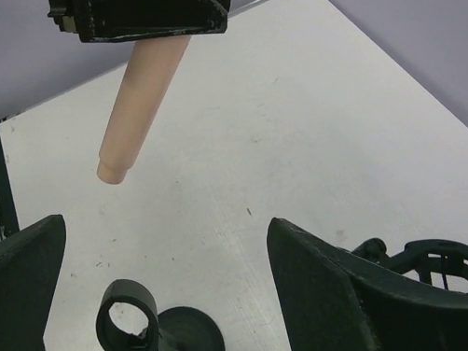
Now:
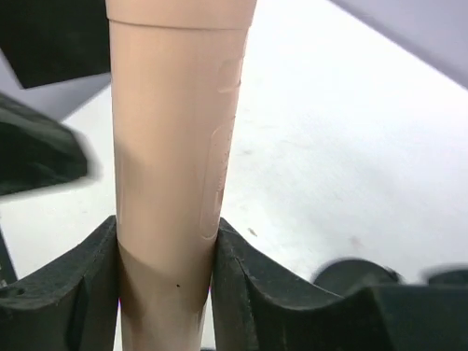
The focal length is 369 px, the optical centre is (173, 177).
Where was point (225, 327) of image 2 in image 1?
on the gripper
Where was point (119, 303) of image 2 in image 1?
moved
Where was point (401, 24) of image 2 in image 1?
[411, 50]
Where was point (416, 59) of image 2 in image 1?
[419, 83]
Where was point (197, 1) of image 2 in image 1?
out of view
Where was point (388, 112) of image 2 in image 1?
[387, 125]
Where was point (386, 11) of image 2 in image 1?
[399, 36]
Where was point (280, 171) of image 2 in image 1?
[282, 161]
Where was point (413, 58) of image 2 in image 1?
[416, 82]
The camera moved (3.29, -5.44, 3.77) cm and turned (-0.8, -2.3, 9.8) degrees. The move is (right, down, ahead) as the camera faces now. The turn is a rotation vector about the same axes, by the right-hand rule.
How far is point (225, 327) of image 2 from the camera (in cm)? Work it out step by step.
Match in image 1: it moves with the camera, so can't triangulate
Depth by eye ≈ 10.3 cm
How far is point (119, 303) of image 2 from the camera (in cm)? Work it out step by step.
Match in image 1: it moved, so can't triangulate
Depth by eye ≈ 13.3 cm
